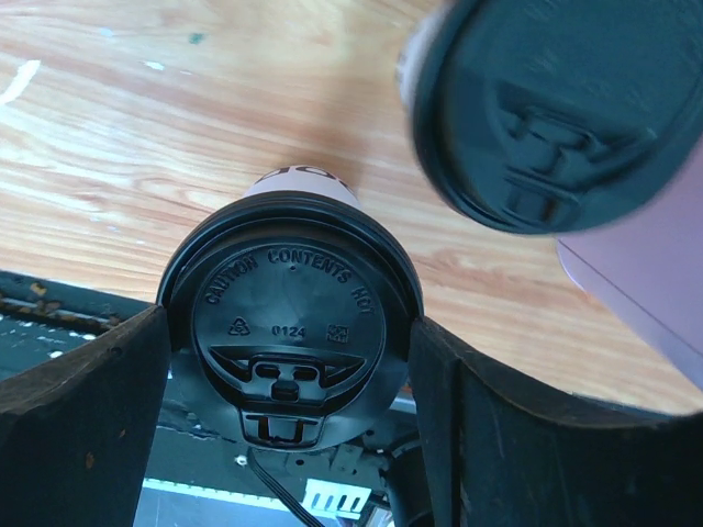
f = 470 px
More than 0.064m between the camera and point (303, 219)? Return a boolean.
True
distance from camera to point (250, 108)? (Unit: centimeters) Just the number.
23.9
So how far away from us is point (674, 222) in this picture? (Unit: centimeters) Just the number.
21.1
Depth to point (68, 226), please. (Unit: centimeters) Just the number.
25.6
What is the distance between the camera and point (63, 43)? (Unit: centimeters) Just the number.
21.6
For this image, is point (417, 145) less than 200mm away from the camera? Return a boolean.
True
